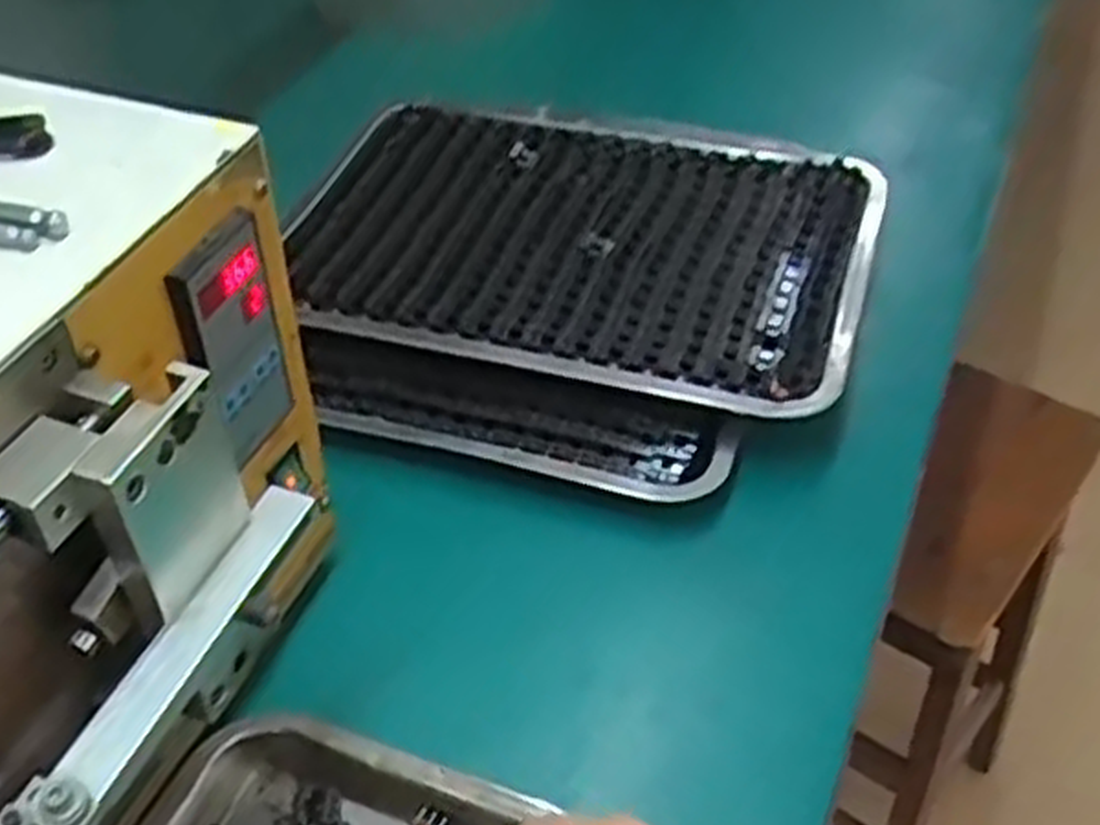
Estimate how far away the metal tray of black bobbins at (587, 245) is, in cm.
75.0
